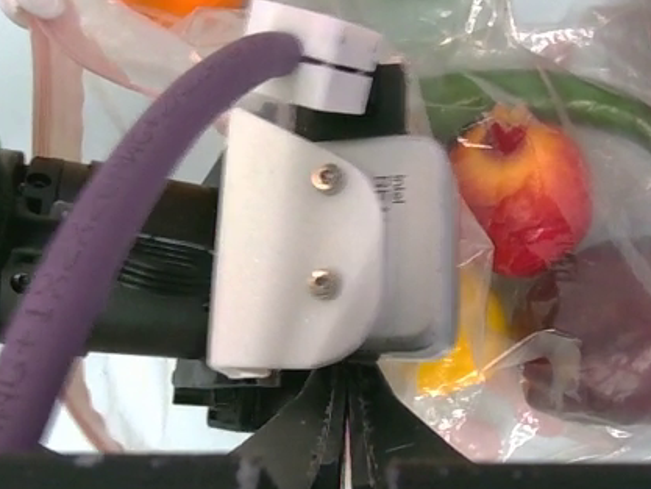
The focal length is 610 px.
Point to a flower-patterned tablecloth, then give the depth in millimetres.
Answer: Not visible.
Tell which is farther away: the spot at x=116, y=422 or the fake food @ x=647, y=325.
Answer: The spot at x=116, y=422.
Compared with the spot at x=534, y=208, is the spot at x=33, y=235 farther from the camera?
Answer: No.
